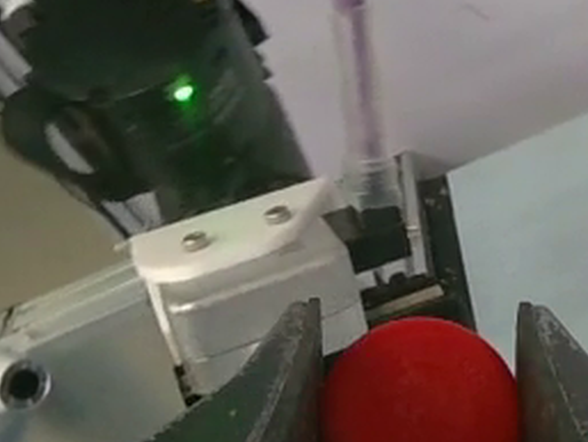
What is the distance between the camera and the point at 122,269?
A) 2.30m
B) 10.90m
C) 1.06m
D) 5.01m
C) 1.06m
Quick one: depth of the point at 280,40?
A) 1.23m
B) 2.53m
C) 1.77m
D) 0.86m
D) 0.86m
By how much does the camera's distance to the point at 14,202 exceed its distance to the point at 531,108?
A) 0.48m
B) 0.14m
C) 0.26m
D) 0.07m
B) 0.14m
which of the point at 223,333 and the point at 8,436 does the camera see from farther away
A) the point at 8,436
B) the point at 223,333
A) the point at 8,436
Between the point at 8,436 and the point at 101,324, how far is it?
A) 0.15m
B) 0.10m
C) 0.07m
A) 0.15m
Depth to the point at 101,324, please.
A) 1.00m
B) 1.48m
A) 1.00m
